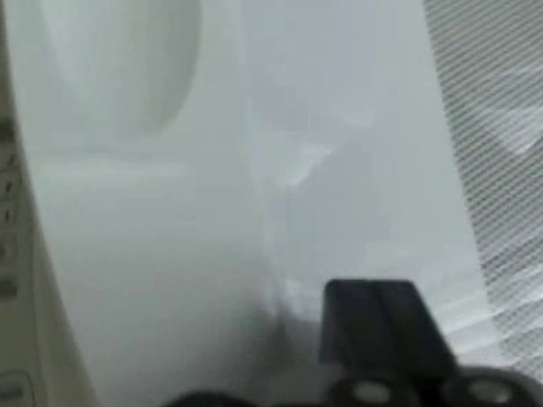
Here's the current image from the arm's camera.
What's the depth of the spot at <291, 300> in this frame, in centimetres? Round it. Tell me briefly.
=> 18 centimetres or so.
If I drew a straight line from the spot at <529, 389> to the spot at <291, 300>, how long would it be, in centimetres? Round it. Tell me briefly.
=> I get 5 centimetres.
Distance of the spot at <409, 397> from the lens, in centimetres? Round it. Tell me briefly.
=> I'd say 13 centimetres.
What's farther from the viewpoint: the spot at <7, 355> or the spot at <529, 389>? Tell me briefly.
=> I'd go with the spot at <7, 355>.
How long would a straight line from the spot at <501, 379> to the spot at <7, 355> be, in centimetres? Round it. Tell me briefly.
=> 29 centimetres
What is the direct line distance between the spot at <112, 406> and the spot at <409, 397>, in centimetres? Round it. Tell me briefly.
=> Estimated: 5 centimetres.
